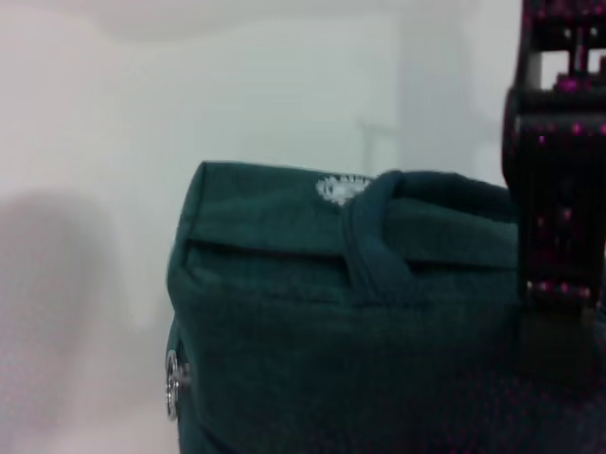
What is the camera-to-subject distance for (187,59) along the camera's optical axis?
0.432 m

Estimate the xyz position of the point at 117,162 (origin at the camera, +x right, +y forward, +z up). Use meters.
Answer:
(-0.127, 0.382, 0.045)

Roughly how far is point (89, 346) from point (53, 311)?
0.030m

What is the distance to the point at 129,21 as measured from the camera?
1.406ft

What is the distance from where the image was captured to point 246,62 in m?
0.443

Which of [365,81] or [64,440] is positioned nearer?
[64,440]

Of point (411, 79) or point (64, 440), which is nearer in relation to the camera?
point (64, 440)

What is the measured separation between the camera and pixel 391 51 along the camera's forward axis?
47.9cm

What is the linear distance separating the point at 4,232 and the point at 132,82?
0.445 feet

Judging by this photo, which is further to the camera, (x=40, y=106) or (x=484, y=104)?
(x=484, y=104)

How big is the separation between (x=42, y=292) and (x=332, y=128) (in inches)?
9.02

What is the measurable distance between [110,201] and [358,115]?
0.196 metres

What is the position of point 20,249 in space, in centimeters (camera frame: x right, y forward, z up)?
(-17.2, 34.5, -1.2)

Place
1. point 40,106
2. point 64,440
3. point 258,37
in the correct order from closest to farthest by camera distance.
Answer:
point 64,440 → point 40,106 → point 258,37

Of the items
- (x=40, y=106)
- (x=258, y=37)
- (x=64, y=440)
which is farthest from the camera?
(x=258, y=37)

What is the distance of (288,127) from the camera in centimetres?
42.6

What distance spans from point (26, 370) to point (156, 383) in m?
0.070

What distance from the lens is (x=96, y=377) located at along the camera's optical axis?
0.328 metres

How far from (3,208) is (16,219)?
1.1 cm

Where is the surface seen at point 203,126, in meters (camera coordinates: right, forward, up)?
(-0.076, 0.413, 0.074)

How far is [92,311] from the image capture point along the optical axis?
1.121ft

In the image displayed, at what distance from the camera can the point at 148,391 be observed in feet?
1.087

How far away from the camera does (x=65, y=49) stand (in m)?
0.404
